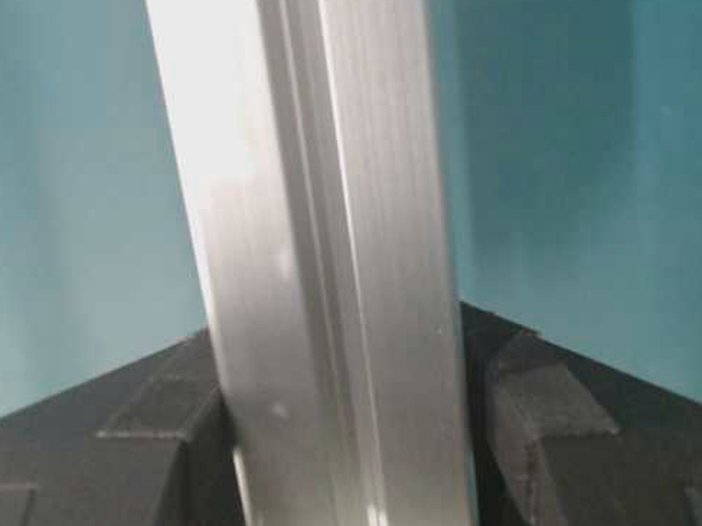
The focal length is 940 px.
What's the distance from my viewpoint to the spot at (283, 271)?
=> Measured from the camera, the spot at (283, 271) is 10.4 cm away.
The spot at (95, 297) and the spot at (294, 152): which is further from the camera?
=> Between the spot at (95, 297) and the spot at (294, 152), the one lying at greater depth is the spot at (95, 297).
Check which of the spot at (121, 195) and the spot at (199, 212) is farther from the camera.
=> Out of the spot at (121, 195) and the spot at (199, 212), the one further from the camera is the spot at (121, 195).
